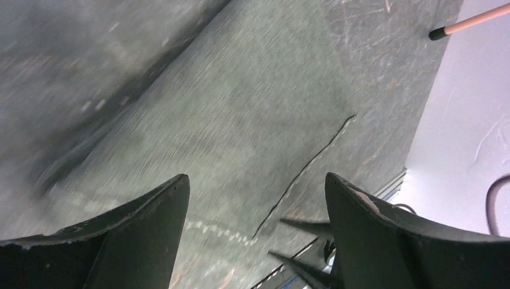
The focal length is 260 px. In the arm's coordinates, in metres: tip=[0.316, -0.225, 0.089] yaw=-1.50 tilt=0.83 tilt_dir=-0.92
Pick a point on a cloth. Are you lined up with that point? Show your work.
Cloth: at (240, 114)
Going straight down, the gripper lands at: (186, 135)
Error right in the picture ≈ 0.053 m
Error up in the picture ≈ 0.004 m
Picture right, in the arm's axes = (cos(yaw), sin(yaw)) = (cos(-1.50), sin(-1.50)) = (0.071, -0.997)
Picture up, in the arm's axes = (-sin(yaw), cos(yaw)) = (0.997, 0.071)
Move = error right × picture right + error up × picture up = 0.053 × (0.071, -0.997) + 0.004 × (0.997, 0.071) = (0.008, -0.053) m
New position = tip + move = (0.316, -0.225) + (0.008, -0.053) = (0.324, -0.278) m
Distance to move = √(0.008² + (-0.053)²) = 0.054 m
Lined up (within 0.02 m)? 0.054 ≥ 0.02, so no
